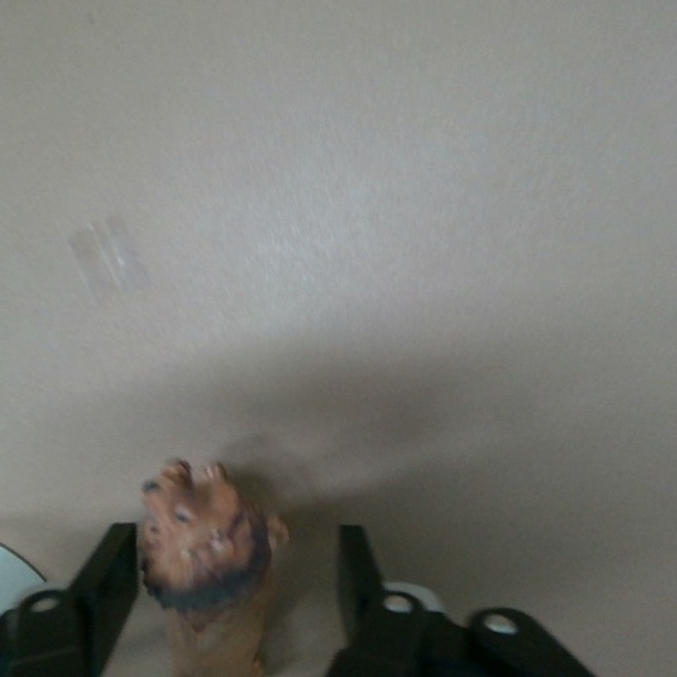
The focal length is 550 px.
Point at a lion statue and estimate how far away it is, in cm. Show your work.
Location: (203, 557)
Endpoints: (141, 567), (274, 567)
Apparent span = 274 - 141 = 133 px
True span ~ 3.5 cm
Depth = focal length * true span / apparent span = 550 * 3.5 / 133 = 14.5 cm
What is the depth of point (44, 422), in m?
0.21
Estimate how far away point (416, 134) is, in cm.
18.9
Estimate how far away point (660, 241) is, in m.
0.18
